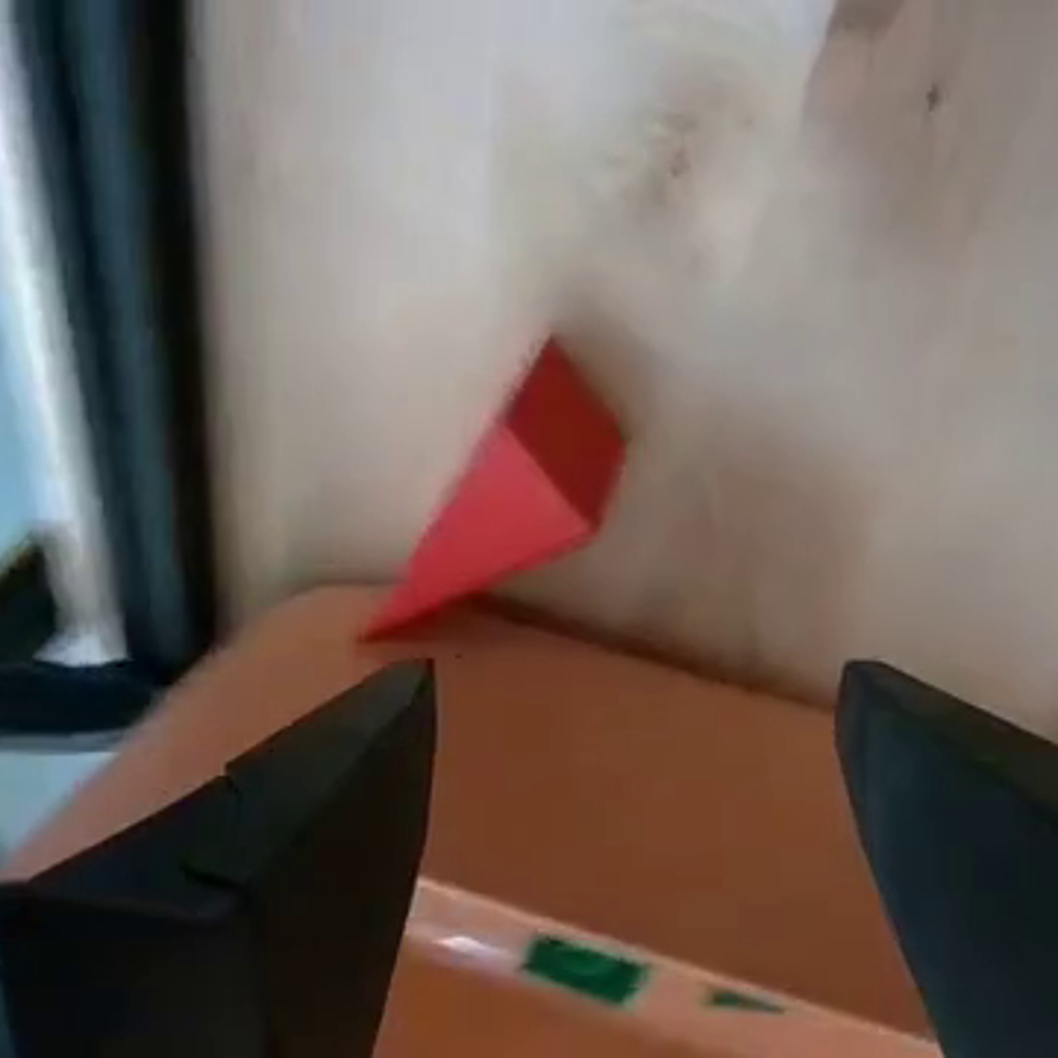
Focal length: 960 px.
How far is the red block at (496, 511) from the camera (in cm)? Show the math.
Actual size ~ 2.2 cm
Edges: (453, 485), (564, 552)
Size in pixels = sqrt((564 - 453)**2 + (552 - 485)**2) = 130 px
Distance from the camera = focal length * actual size / size in pixels = 960 * 2.2 / 130 = 16.2 cm
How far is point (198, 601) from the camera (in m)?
0.225
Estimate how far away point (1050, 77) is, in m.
0.124
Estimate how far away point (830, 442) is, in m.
0.167
